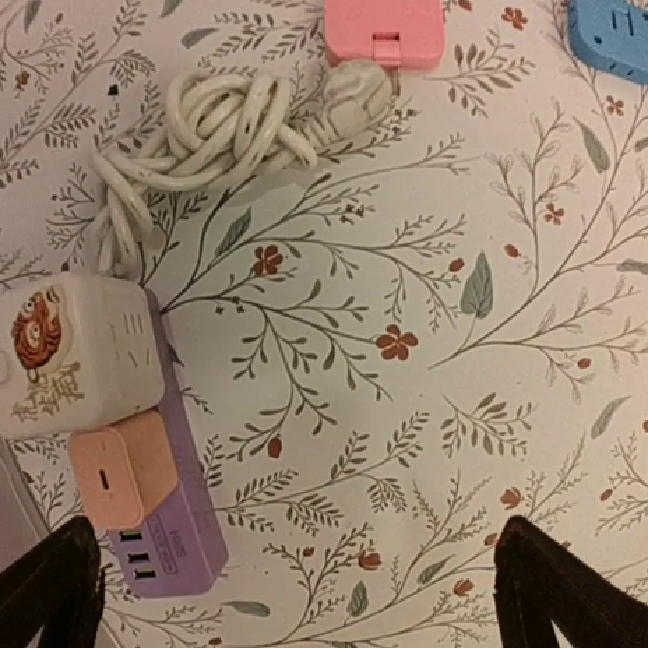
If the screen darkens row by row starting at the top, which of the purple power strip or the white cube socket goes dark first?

the white cube socket

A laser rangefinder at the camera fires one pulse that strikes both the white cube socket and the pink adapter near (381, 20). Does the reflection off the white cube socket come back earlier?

yes

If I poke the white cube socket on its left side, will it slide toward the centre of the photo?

yes

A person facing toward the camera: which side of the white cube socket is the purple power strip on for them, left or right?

left

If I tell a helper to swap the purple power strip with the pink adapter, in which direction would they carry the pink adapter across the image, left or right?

left

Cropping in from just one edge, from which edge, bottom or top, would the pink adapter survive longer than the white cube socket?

bottom

